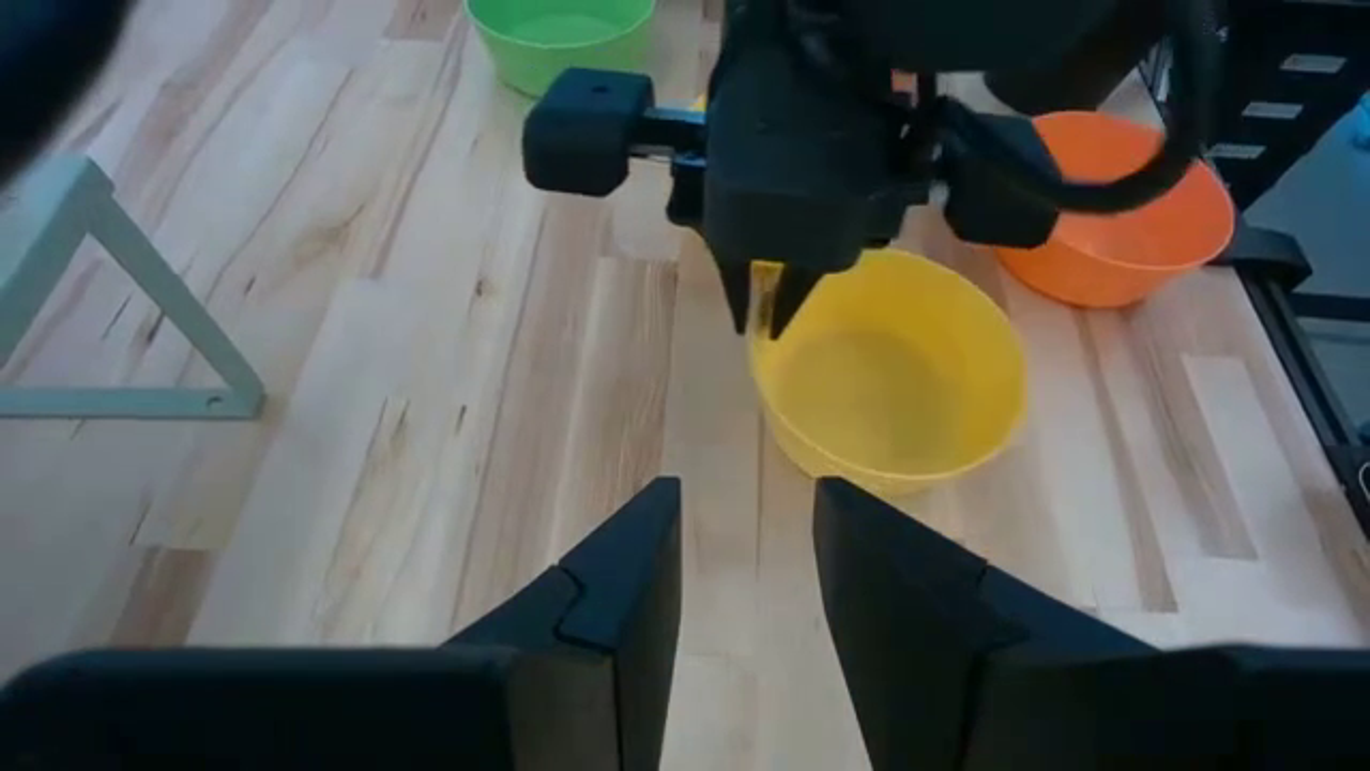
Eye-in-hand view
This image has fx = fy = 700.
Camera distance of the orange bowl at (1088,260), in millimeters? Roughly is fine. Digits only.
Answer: 339
